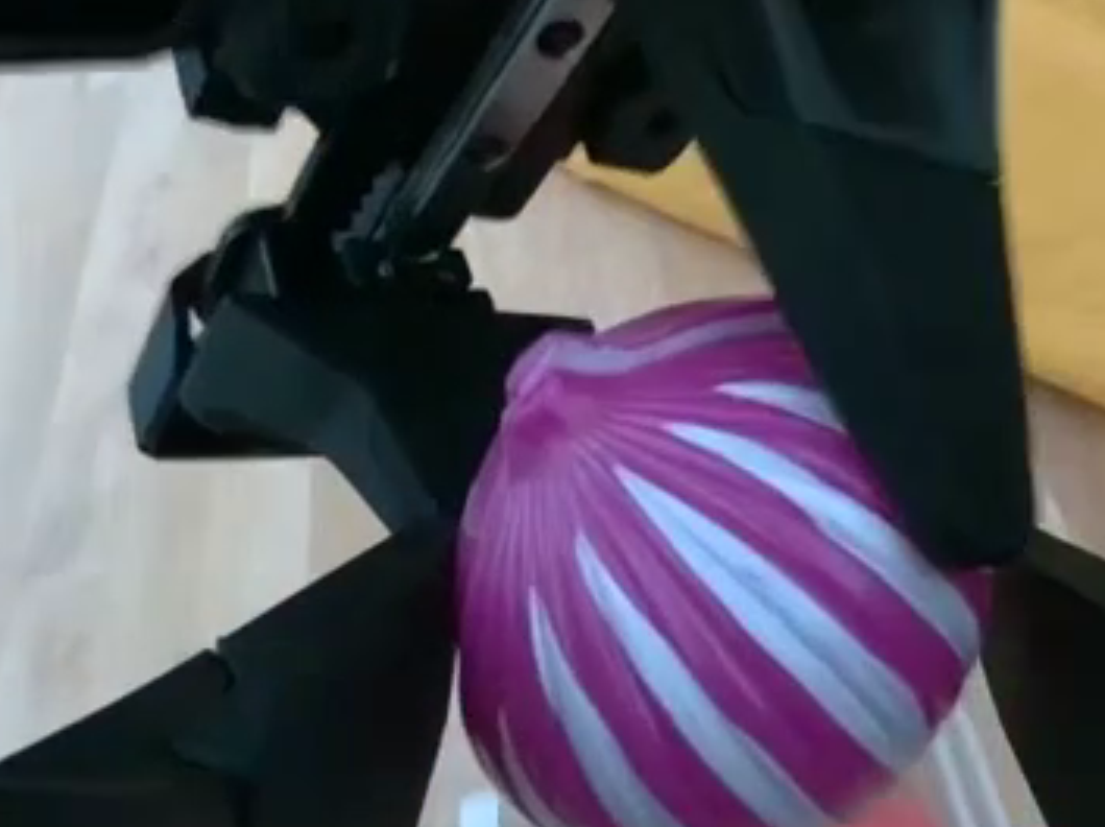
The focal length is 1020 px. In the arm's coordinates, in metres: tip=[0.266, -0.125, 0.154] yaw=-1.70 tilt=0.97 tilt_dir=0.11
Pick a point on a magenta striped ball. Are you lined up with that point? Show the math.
Magenta striped ball: pixel (724, 637)
Where the gripper would land if it went straight down: (891, 810)
Offset right in the picture ≈ 0.007 m, ignoring height (the point only appears left of the landing spot because of the viewpoint)
Offset up in the picture ≈ -0.017 m, ignoring height (the point only appears above the landing spot because of the viewpoint)
Picture right, in the arm's axes = (cos(yaw), sin(yaw)) = (cos(-1.70), sin(-1.70)) = (-0.129, -0.992)
Picture up, in the arm's axes = (-sin(yaw), cos(yaw)) = (0.992, -0.129)
Move = offset right × picture right + offset up × picture up = 0.007 × (-0.129, -0.992) + (-0.017) × (0.992, -0.129) = (-0.018, -0.005) m
Goal = tip + move = (0.266, -0.125) + (-0.018, -0.005) = (0.248, -0.130) m
Length of the move = √((-0.018)² + (-0.005)²) = 0.019 m
Lined up (within 0.02 m)? 0.019 < 0.02, so yes
